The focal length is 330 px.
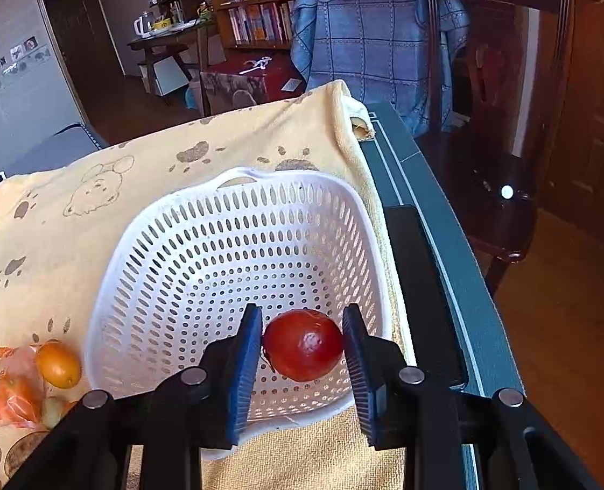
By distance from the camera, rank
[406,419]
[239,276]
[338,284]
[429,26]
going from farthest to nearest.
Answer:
[429,26] → [239,276] → [338,284] → [406,419]

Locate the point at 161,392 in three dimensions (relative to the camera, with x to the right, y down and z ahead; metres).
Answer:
(-0.035, 0.038, 0.072)

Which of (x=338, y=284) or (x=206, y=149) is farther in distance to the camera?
(x=206, y=149)

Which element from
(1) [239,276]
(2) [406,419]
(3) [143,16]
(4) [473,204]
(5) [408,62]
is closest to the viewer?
(2) [406,419]

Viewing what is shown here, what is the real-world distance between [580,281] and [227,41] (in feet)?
7.067

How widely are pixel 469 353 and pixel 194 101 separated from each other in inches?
109.03

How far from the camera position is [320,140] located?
362 mm

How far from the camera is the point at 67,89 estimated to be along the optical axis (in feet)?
8.312

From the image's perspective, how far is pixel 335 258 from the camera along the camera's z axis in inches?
9.06

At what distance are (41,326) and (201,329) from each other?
19.3 cm

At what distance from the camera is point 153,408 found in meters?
0.066

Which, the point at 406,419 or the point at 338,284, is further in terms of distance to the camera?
the point at 338,284

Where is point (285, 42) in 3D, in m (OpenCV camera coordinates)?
(-0.081, -1.012, 1.436)

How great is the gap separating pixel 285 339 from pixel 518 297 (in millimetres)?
1093

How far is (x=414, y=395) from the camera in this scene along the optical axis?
0.241 feet

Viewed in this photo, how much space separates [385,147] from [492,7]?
0.661 m

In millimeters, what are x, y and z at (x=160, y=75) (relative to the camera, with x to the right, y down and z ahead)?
(-1302, -1546, 2548)

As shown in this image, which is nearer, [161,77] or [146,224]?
[146,224]

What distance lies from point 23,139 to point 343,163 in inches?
147.53

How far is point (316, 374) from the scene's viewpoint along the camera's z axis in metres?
0.118

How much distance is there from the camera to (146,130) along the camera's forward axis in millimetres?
2395

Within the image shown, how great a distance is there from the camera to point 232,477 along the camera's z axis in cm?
16.2

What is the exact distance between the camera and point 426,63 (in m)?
0.824
